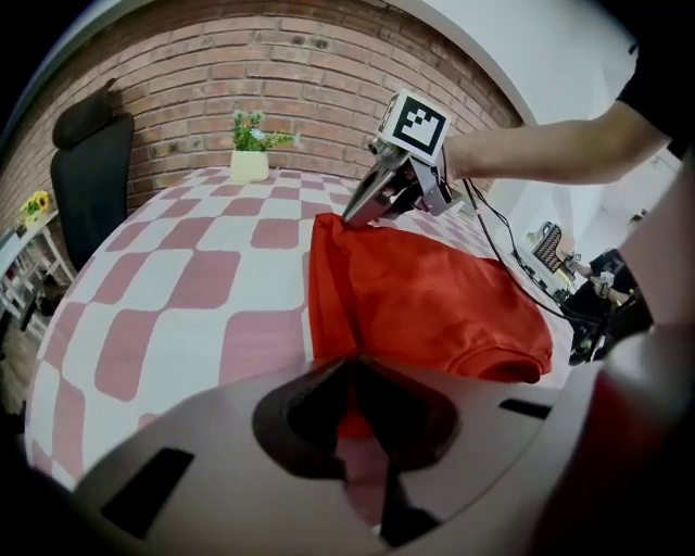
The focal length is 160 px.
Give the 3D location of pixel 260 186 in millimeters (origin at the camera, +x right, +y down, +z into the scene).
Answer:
(-212, -218, 336)

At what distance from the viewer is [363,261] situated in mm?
198

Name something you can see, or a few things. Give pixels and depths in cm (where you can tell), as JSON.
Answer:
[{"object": "small potted plant", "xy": [251, 151], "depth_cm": 30.1}, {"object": "black chair", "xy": [93, 163]}]

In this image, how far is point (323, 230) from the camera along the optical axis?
224mm

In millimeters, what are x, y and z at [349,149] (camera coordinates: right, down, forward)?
(2, -460, 500)

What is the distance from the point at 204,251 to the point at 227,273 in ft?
0.182

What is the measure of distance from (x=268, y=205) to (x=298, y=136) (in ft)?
0.700

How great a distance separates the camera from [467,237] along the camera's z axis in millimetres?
458

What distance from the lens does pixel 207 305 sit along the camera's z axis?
0.388 ft

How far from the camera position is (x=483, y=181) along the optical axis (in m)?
0.699

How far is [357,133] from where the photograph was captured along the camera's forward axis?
46.3 centimetres

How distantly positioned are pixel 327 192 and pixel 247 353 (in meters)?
0.398

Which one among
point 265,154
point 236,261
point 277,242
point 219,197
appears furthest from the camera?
point 265,154

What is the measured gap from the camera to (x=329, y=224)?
23.7 centimetres

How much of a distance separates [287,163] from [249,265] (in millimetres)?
510

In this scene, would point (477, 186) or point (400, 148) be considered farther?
point (477, 186)

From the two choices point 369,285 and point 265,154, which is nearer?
point 369,285

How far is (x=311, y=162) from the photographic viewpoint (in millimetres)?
503
